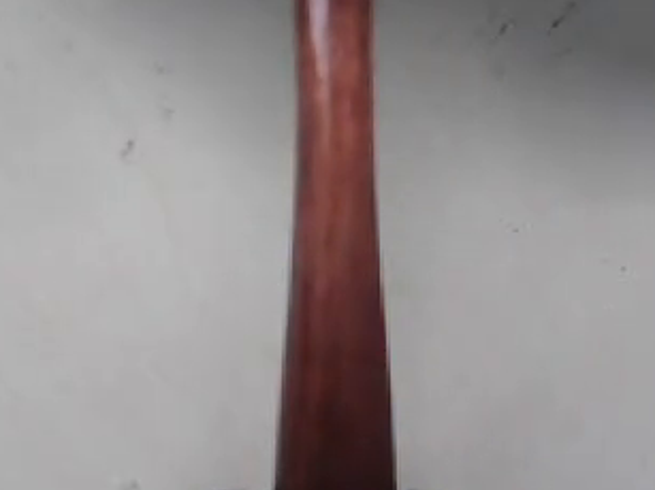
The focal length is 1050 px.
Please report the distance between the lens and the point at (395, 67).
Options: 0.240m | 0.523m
0.240m
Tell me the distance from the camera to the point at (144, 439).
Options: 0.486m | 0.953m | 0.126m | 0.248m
0.248m
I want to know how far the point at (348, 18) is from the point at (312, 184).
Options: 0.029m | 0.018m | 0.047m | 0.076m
0.018m
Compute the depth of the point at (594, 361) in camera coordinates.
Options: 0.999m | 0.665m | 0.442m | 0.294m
0.294m
